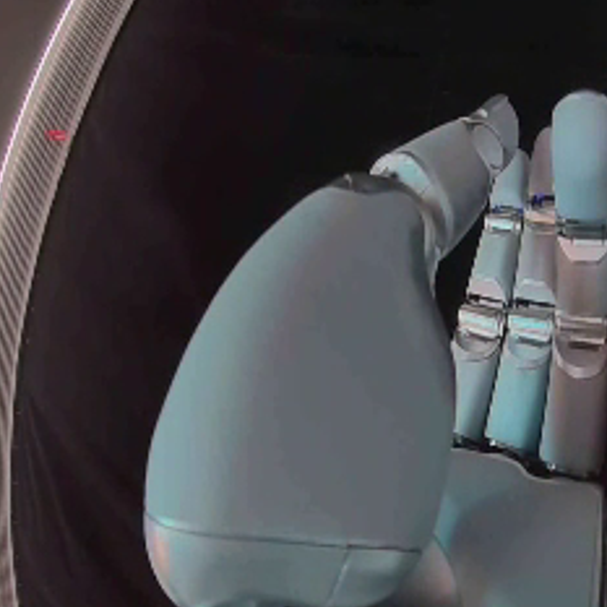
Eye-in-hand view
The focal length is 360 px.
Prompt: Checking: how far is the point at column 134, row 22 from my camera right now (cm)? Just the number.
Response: 118.9

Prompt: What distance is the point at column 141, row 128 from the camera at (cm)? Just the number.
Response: 104.8

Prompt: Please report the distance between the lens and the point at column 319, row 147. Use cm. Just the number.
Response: 74.6

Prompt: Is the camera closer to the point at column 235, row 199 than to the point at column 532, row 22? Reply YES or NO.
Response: NO

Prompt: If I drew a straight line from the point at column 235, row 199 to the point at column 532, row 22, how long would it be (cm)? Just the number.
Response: 75.8

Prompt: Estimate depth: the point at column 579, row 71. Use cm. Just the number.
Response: 49.2

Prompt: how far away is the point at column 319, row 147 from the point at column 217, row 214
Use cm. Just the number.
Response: 28.7

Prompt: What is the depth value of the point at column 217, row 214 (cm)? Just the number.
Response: 86.2

